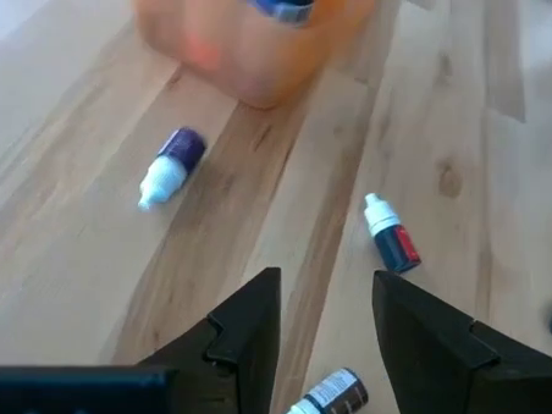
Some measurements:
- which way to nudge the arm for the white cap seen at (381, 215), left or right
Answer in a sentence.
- In the photo, the white cap seen at (381, 215) is found to the right of the gripper.
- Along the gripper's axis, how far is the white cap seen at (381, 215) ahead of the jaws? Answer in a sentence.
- The fingertips would draw even with the white cap seen at (381, 215) after a forward move of 4.5 inches.
